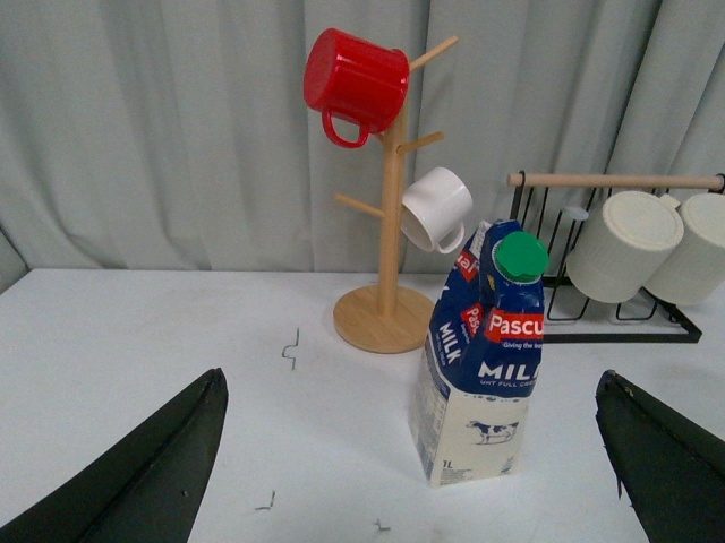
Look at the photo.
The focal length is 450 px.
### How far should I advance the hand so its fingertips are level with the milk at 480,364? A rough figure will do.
0.14 m more.

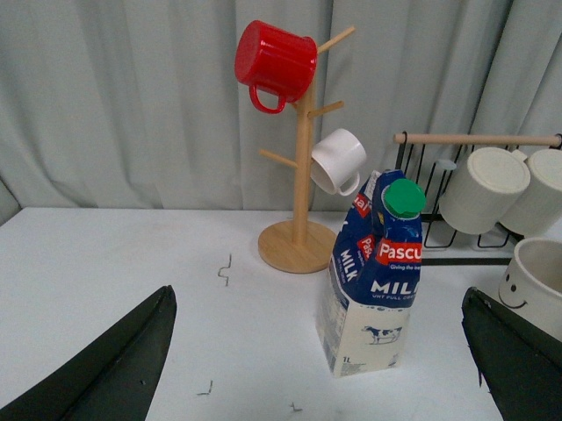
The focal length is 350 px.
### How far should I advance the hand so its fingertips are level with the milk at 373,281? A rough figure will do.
0.14 m more.

